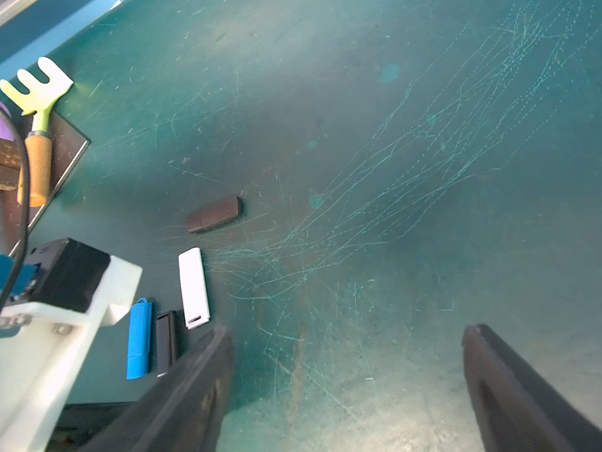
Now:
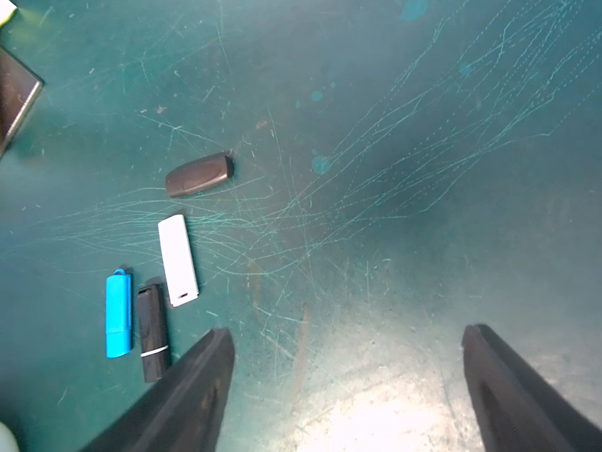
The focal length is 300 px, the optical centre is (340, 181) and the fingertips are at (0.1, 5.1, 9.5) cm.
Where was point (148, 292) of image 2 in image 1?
[166, 318]
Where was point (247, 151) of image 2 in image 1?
[255, 191]
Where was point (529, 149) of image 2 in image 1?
[486, 181]
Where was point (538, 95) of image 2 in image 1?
[490, 137]
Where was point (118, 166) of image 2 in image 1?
[146, 208]
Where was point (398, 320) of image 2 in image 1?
[381, 334]
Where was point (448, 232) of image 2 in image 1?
[422, 254]
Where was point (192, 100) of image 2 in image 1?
[211, 152]
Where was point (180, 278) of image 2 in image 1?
[194, 304]
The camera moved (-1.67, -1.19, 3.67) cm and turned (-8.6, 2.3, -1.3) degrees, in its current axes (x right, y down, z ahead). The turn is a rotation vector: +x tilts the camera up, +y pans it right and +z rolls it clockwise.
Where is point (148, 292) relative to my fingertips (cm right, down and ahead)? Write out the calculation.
Same point in image 1: (166, 318)
Lens distortion: small, but non-square pixels can throw off triangulation
Depth by eye: about 21.8 cm
Right of the camera: about -14.0 cm
Down from the camera: about 7.5 cm
Offset = (right, down, depth) - fingertips = (-14.0, 7.5, 21.8) - (0.1, 5.1, 9.5) = (-14.1, 2.4, 12.3) cm
Between the fingers? no
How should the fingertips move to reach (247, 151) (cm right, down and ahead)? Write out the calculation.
Same point in image 1: (255, 191)
Lens distortion: small
Corrected for the turn = (255, 191) rotated by (8.6, -2.3, 1.3) degrees = (241, 144)
Disparity in y = 144 - 151 = -7 px, too small to triangulate
Depth by eye: about 22.4 cm
Right of the camera = (x - centre x) * depth / focal length = (247 - 340) * 22.4 / 300 = -6.9 cm
Down from the camera = (y - centre y) * depth / focal length = (151 - 181) * 22.4 / 300 = -2.2 cm
Offset = (right, down, depth) - fingertips = (-6.9, -2.2, 22.4) - (0.1, 5.1, 9.5) = (-7.0, -7.3, 12.9) cm
Between the fingers? no
